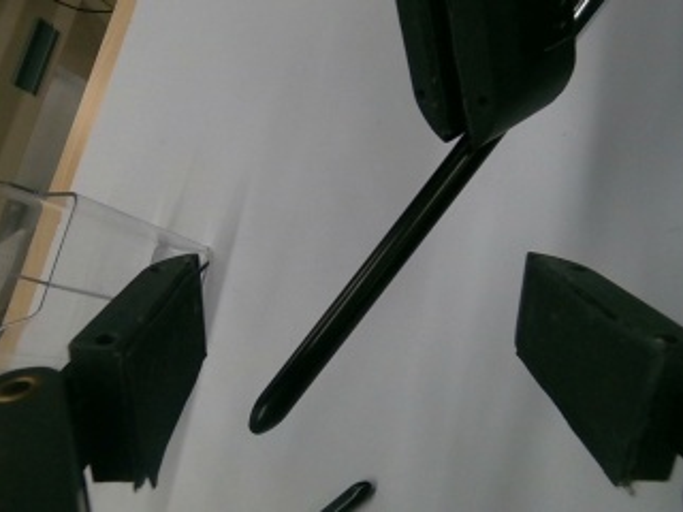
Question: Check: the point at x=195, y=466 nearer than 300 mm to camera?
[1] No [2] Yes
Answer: [2]

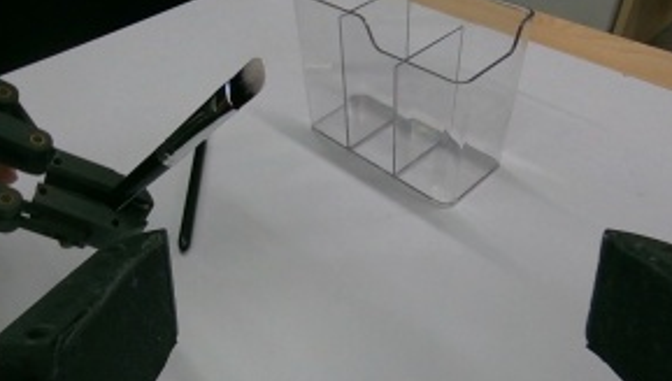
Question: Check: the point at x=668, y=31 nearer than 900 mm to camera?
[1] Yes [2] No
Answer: [2]

